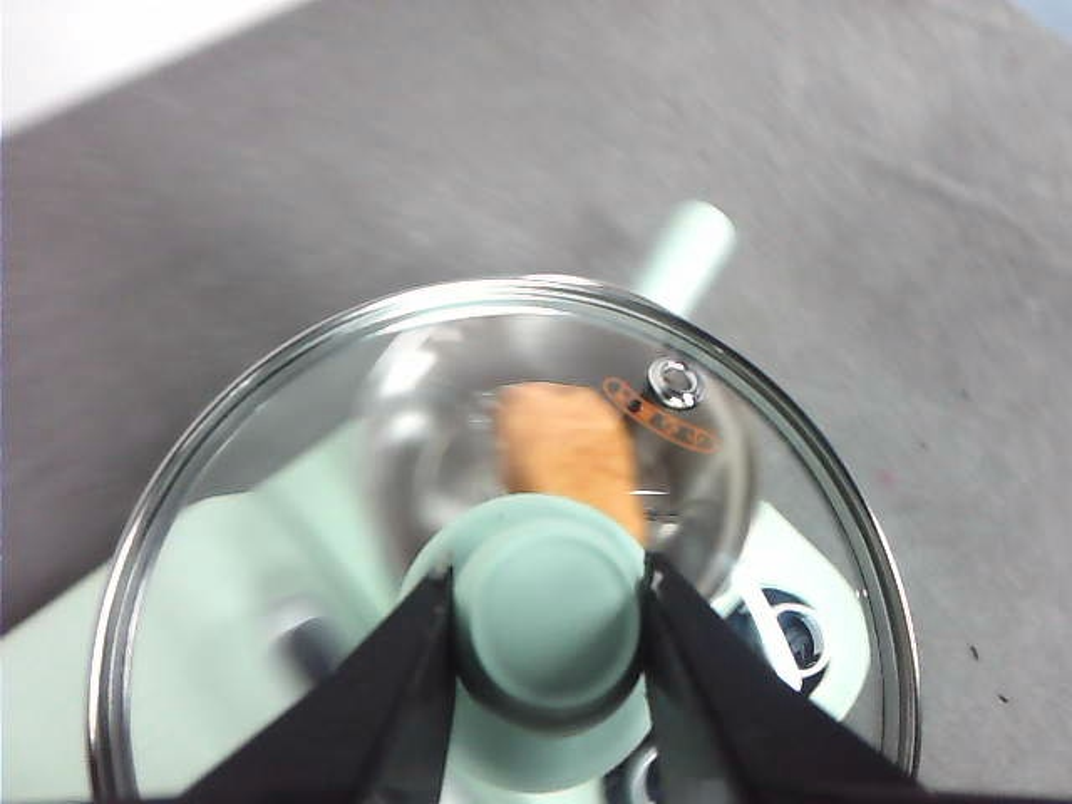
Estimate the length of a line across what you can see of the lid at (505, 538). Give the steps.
Actual size ≈ 15.4 cm
Opposite edges: (123, 538), (881, 538)
Apparent size = 881 - 123 = 758 px
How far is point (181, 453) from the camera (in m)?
0.153
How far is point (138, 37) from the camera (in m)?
0.493
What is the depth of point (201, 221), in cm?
46.6
